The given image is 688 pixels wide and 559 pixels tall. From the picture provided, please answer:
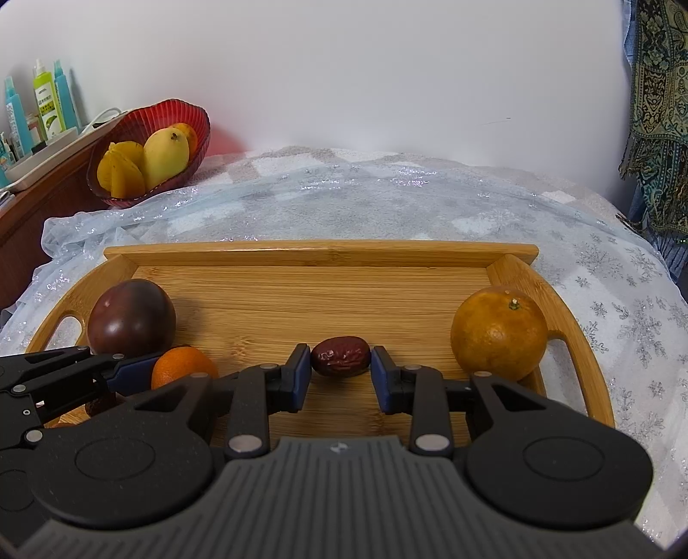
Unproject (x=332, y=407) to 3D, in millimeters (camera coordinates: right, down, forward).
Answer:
(-4, 70, 159)

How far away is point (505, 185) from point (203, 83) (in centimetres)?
52.0

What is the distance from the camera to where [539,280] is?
0.179m

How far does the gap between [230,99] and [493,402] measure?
0.581 metres

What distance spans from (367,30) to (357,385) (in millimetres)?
471

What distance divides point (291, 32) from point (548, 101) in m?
0.422

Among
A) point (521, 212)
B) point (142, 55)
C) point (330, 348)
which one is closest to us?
point (330, 348)

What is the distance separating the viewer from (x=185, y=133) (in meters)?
0.392

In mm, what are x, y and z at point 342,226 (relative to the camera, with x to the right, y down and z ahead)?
(2, -45, 297)

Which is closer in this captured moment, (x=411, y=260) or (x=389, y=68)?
(x=411, y=260)

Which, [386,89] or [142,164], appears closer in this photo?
[142,164]

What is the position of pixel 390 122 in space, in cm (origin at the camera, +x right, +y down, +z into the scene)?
(8.0, -24.4, 47.1)

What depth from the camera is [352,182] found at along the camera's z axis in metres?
0.364

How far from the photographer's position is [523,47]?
331 mm

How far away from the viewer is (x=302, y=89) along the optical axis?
1.494 feet

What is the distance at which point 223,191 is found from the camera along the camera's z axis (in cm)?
35.1

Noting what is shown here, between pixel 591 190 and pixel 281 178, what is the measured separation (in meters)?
0.497

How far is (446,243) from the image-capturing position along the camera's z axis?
0.225m

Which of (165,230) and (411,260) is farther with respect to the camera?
(165,230)

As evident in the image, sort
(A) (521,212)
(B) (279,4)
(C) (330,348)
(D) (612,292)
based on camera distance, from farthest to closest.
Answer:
(B) (279,4)
(A) (521,212)
(D) (612,292)
(C) (330,348)

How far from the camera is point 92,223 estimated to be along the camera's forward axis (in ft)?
1.031

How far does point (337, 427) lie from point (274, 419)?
0.034m

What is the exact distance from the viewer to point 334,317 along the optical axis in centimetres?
20.3
